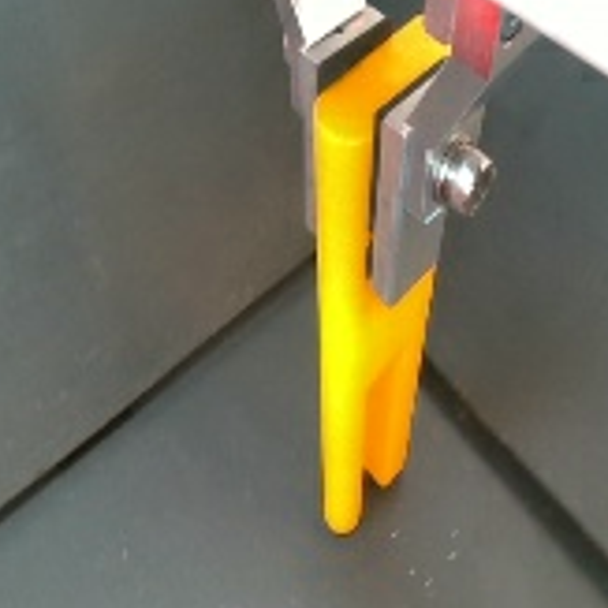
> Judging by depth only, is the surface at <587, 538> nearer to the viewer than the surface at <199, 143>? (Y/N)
Y.
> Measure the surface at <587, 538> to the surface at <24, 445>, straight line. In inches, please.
Roughly 9.3 inches.
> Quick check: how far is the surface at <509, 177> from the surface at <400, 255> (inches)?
Roughly 5.4 inches.
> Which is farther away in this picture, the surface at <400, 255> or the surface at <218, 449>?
The surface at <218, 449>.
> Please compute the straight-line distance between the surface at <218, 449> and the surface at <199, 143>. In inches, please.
Roughly 4.2 inches.
